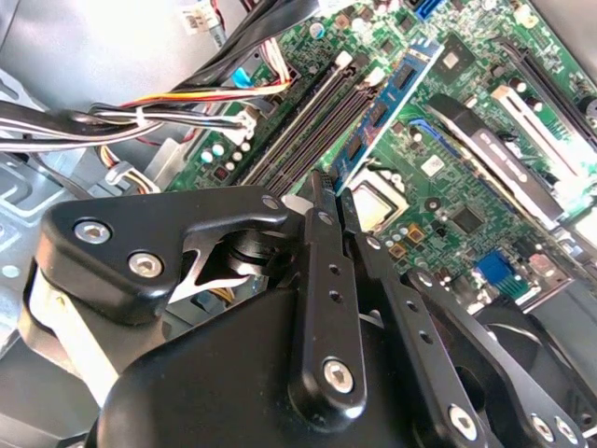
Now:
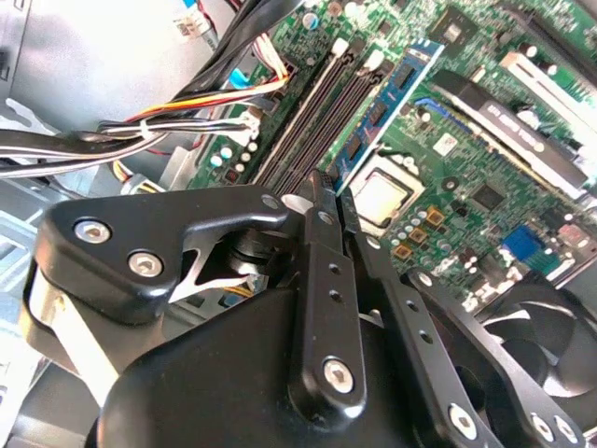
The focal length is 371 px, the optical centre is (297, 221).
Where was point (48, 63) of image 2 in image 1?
[41, 36]
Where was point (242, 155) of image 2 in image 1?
[234, 154]
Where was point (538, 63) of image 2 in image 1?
[526, 98]
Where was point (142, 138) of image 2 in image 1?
[136, 125]
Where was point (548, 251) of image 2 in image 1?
[518, 277]
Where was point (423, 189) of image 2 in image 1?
[407, 206]
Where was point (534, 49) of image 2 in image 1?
[523, 85]
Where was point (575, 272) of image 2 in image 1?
[540, 299]
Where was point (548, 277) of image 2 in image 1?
[517, 302]
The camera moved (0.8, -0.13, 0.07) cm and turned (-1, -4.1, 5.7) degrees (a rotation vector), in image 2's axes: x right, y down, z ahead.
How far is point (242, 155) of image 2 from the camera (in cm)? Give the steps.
Match in image 1: (234, 154)
Lens distortion: small
With the camera's turn undone = (234, 154) rotated by (1, 4.1, -5.7) degrees = (254, 153)
Disparity in x = 254 − 242 = 12 px
Pixels from centre = 254 − 297 = -43 px
Depth = (focal length × move right − pixels from centre × move ahead) / disparity = (371 × 0.8 − (-43) × 0.07) / 12 = (296.8 − (-3.01)) / 12 = 299.81 / 12 = 25.0 cm
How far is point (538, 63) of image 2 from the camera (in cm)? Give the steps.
Match in image 1: (526, 98)
Lens distortion: small
With the camera's turn undone = (526, 98) rotated by (1, 4.1, -5.7) degrees = (551, 60)
Disparity in x = 551 − 538 = 13 px
Pixels from centre = 551 − 297 = 254 px
Depth = (focal length × move right − pixels from centre × move ahead) / disparity = (371 × 0.8 − 254 × 0.07) / 13 = (296.8 − 17.78) / 13 = 279.02 / 13 = 21.5 cm
